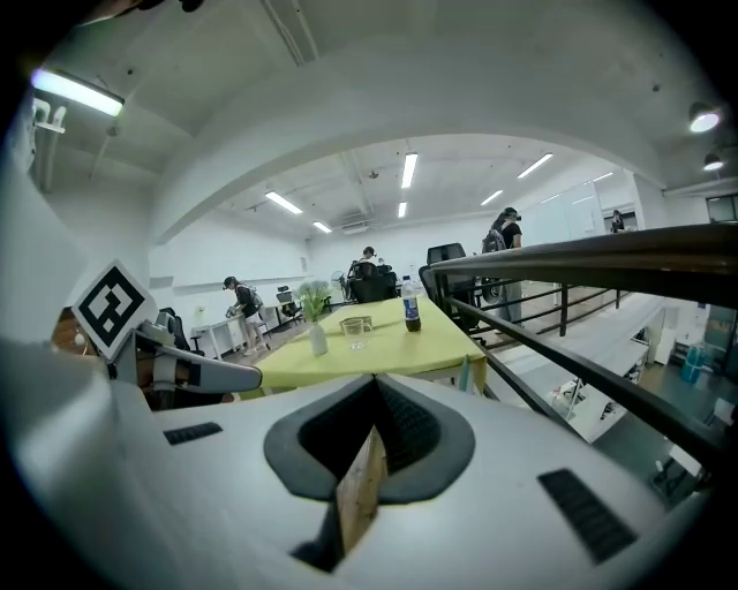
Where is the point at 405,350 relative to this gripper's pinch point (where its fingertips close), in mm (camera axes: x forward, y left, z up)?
(440, -107, -140)

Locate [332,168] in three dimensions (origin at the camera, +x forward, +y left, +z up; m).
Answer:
(3.118, 0.862, 2.540)

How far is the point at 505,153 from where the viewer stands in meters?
2.646

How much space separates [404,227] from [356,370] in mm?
5416

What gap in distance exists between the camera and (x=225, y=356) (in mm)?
2800

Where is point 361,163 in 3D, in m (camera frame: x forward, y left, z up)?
(3.110, 0.266, 2.648)

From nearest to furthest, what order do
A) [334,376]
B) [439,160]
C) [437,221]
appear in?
[334,376], [439,160], [437,221]

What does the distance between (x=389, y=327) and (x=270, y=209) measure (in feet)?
15.190

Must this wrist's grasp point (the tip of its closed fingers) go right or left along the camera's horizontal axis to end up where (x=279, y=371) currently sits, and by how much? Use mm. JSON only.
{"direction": "left", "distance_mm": 316}

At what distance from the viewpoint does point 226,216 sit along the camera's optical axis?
120.79 inches

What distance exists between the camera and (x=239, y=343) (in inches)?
126.71

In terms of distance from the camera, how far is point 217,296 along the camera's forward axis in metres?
2.841

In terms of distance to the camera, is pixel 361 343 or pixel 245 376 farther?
pixel 361 343

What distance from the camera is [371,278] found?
1711 mm

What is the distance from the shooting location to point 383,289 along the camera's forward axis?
5.572 feet

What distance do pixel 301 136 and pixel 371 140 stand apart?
0.592m

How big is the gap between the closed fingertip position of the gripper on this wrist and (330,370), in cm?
45.1

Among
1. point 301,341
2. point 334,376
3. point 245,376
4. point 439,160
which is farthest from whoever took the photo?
point 439,160

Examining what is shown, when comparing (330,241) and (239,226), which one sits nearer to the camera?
(239,226)

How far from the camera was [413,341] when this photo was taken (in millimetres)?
603

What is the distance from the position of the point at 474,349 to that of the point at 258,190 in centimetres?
435.9

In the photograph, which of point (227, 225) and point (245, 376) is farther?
point (227, 225)

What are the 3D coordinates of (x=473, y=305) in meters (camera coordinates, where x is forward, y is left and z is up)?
(1.470, -0.904, -0.130)

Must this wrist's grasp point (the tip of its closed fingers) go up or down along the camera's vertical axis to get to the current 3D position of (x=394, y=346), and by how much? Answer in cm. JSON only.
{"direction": "down", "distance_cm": 14.0}

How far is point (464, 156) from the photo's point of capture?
2919 mm

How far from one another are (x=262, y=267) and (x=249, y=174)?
11.385ft

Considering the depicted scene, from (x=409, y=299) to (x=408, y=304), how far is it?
24 millimetres
